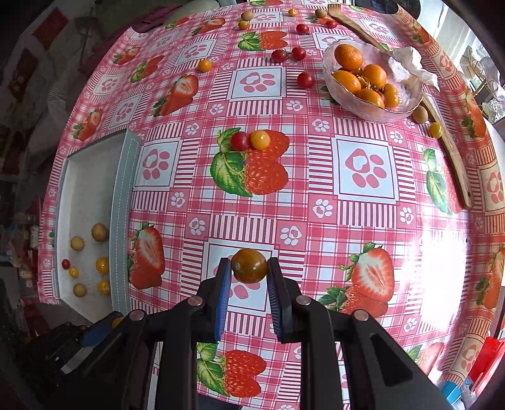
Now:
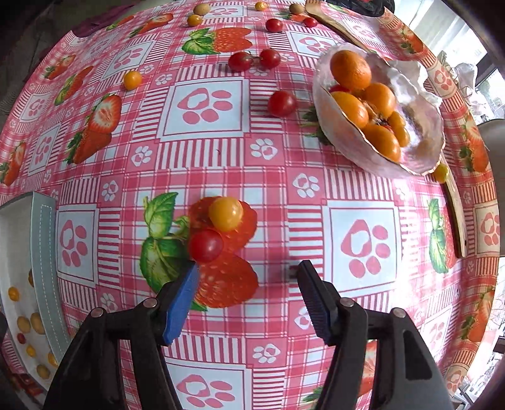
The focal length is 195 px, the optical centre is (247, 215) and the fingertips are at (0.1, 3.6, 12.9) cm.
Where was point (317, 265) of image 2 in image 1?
[328, 171]
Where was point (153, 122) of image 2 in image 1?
[224, 91]
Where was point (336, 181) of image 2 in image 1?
[342, 124]
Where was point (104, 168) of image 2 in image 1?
[188, 116]
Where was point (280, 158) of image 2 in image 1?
[304, 111]
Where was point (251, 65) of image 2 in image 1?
[286, 58]
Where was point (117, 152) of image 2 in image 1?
[198, 108]
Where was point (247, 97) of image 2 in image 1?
[285, 78]
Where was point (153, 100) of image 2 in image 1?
[222, 78]
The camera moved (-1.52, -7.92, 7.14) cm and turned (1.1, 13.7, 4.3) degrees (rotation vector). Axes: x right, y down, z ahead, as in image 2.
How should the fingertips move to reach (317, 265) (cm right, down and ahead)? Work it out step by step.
Same point in image 1: (328, 171)
Lens distortion: too large to triangulate
Estimated depth ≈ 12.5 cm
Right of the camera ≈ 4.8 cm
Down from the camera ≈ 3.5 cm
Offset = (right, down, depth) - fingertips = (4.8, 3.5, 12.5) - (0.1, 3.6, 12.9) = (4.7, -0.1, -0.4) cm
Is that point where the fingertips would close? maybe
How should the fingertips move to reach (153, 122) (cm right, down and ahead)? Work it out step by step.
Same point in image 1: (224, 91)
Lens distortion: too large to triangulate
Estimated depth ≈ 14.2 cm
Right of the camera ≈ -8.2 cm
Down from the camera ≈ -8.1 cm
Offset = (right, down, depth) - fingertips = (-8.2, -8.1, 14.2) - (0.1, 3.6, 12.9) = (-8.3, -11.7, 1.3) cm
Is that point where the fingertips would close? no
